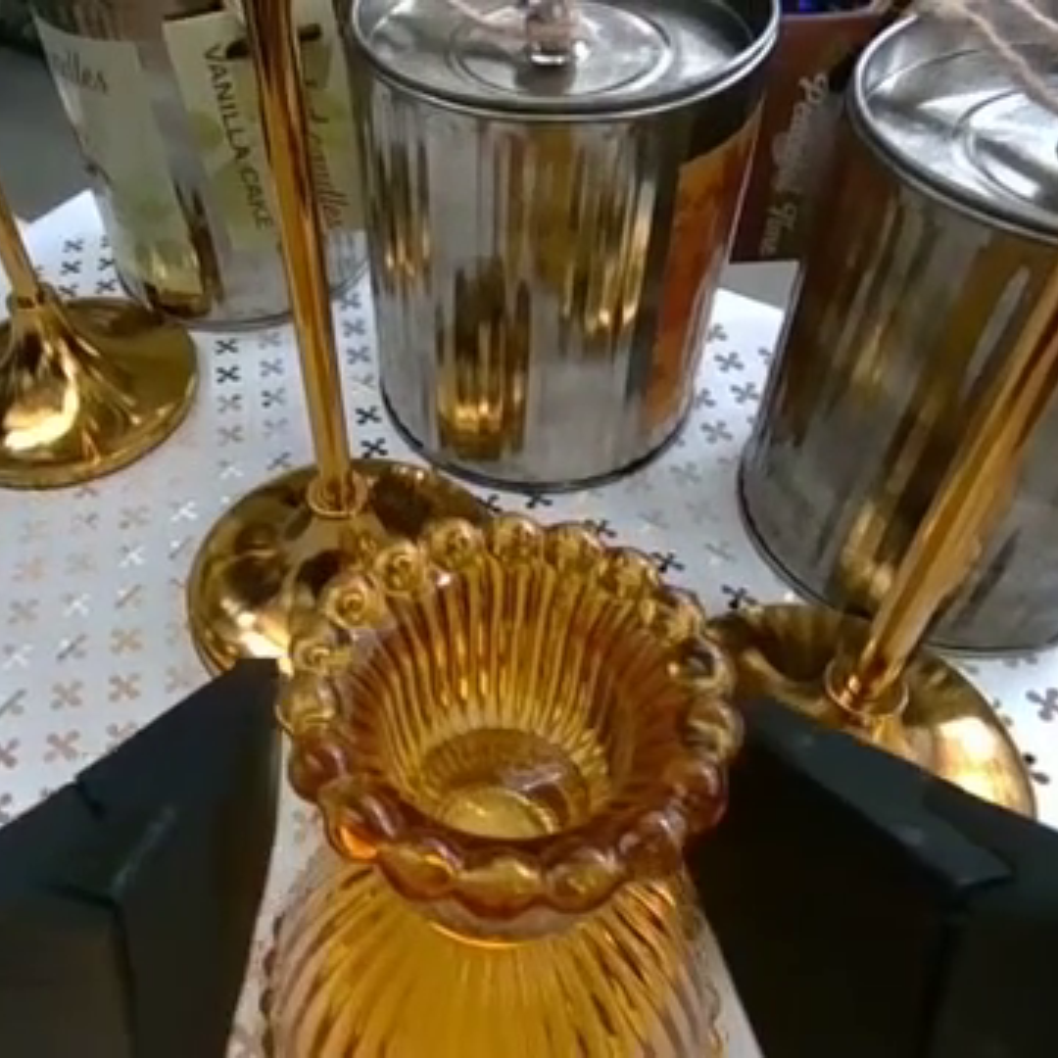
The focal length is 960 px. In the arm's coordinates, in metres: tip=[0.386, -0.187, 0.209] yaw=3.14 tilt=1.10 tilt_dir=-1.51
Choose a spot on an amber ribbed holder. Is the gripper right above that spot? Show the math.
Amber ribbed holder: at (509, 721)
Where the gripper would land: (492, 691)
Gap right in the picture ≈ 0.002 m
Gap up in the picture ≈ -0.009 m
Picture right, in the arm's axes = (cos(yaw), sin(yaw)) = (cos(3.14), sin(3.14)) = (-1.000, 0.002)
Picture up, in the arm's axes = (-sin(yaw), cos(yaw)) = (-0.002, -1.000)
Move = gap right × picture right + gap up × picture up = 0.002 × (-1.000, 0.002) + (-0.009) × (-0.002, -1.000) = (-0.002, 0.009) m
New position = tip + move = (0.386, -0.187) + (-0.002, 0.009) = (0.384, -0.178) m
Distance to move = √((-0.002)² + 0.009²) = 0.009 m
Lined up (within 0.02 m)? 0.009 < 0.02, so yes
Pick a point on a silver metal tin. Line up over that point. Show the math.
Silver metal tin: at (556, 163)
Where the gripper would land: (492, 691)
Gap right in the picture ≈ 0.017 m
Gap up in the picture ≈ 0.090 m
Picture right, in the arm's axes = (cos(yaw), sin(yaw)) = (cos(3.14), sin(3.14)) = (-1.000, 0.002)
Picture up, in the arm's axes = (-sin(yaw), cos(yaw)) = (-0.002, -1.000)
Move = gap right × picture right + gap up × picture up = 0.017 × (-1.000, 0.002) + 0.090 × (-0.002, -1.000) = (-0.017, -0.090) m
New position = tip + move = (0.386, -0.187) + (-0.017, -0.090) = (0.369, -0.277) m
Distance to move = √((-0.017)² + (-0.090)²) = 0.092 m
Lined up before the move (within 0.02 m)? 0.092 ≥ 0.02, so no
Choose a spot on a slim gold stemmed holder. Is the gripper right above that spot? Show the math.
Slim gold stemmed holder: at (836, 662)
Where the gripper would land: (492, 691)
Gap right in the picture ≈ 0.053 m
Gap up in the picture ≈ 0.025 m
Picture right, in the arm's axes = (cos(yaw), sin(yaw)) = (cos(3.14), sin(3.14)) = (-1.000, 0.002)
Picture up, in the arm's axes = (-sin(yaw), cos(yaw)) = (-0.002, -1.000)
Move = gap right × picture right + gap up × picture up = 0.053 × (-1.000, 0.002) + 0.025 × (-0.002, -1.000) = (-0.053, -0.025) m
New position = tip + move = (0.386, -0.187) + (-0.053, -0.025) = (0.333, -0.212) m
Distance to move = √((-0.053)² + (-0.025)²) = 0.059 m
Lined up (within 0.02 m)? 0.059 ≥ 0.02, so no
